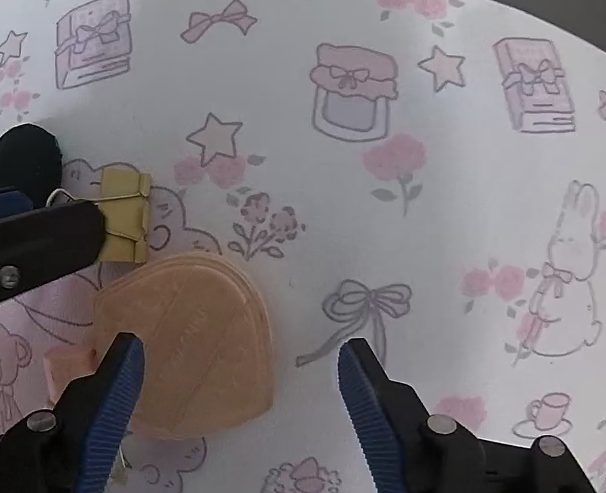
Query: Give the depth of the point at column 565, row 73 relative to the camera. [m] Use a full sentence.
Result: Along the camera's viewing axis, the point at column 565, row 73 is 0.136 m out.
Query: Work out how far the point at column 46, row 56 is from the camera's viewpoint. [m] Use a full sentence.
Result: The estimated depth of the point at column 46, row 56 from the camera is 0.132 m.
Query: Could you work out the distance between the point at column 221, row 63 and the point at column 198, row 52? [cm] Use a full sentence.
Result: The direct distance between the point at column 221, row 63 and the point at column 198, row 52 works out to 1.0 cm.
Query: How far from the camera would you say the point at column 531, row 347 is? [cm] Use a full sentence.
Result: The camera is separated from the point at column 531, row 347 by 14.0 cm.
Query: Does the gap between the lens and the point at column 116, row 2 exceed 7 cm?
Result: Yes.
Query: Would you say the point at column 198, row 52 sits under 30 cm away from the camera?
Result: Yes.
